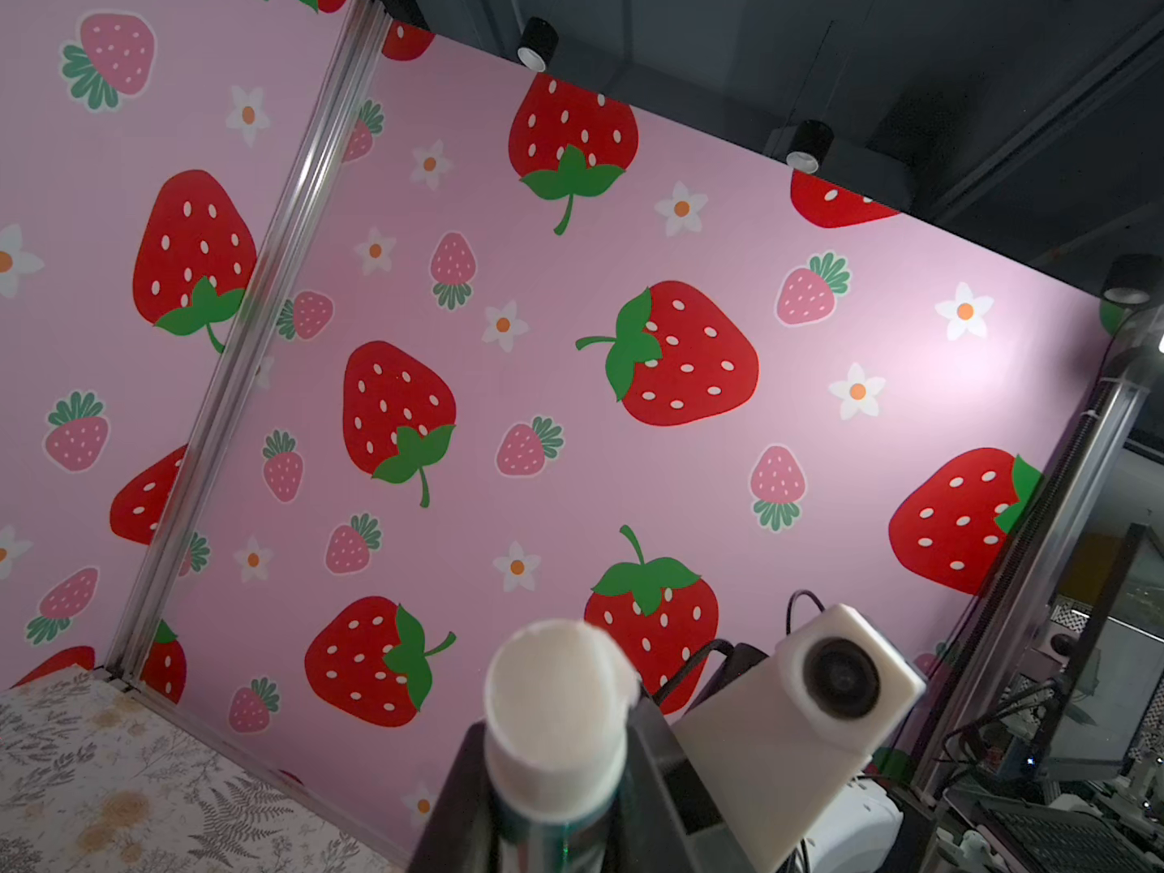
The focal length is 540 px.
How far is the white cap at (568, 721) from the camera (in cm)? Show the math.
Physical size: about 1.6 cm
Edges: (486, 721), (625, 721)
Size in pixels = 625 - 486 = 139 px
Distance from the camera = focal length * physical size / size in pixels = 540 * 1.6 / 139 = 6.2 cm
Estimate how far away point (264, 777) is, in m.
0.70
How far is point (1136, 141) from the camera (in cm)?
218.1
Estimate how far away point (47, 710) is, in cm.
65.4
